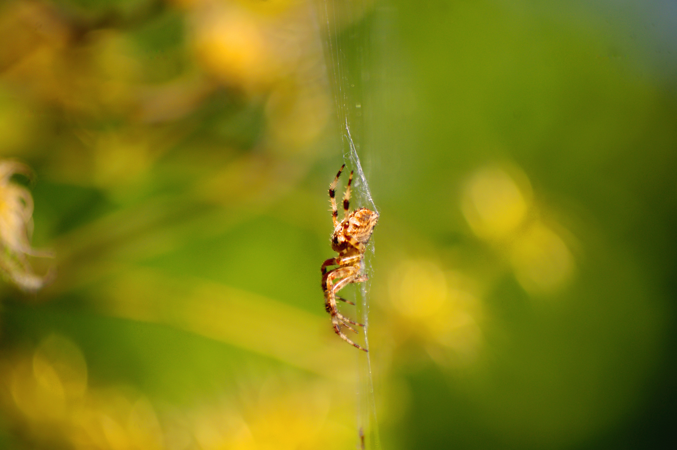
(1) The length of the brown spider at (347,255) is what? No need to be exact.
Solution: 3 cm.
